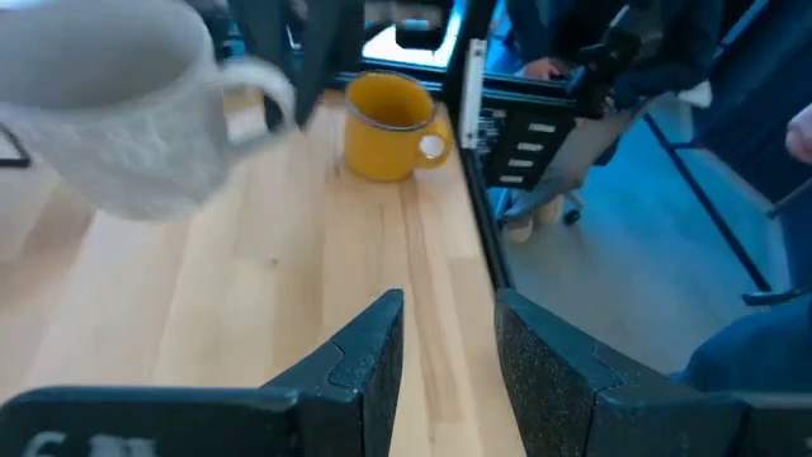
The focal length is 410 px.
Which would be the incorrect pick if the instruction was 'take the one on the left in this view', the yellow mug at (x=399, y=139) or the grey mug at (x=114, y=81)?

The yellow mug.

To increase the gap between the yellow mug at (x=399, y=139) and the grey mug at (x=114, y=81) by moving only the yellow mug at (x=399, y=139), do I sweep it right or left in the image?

Right.

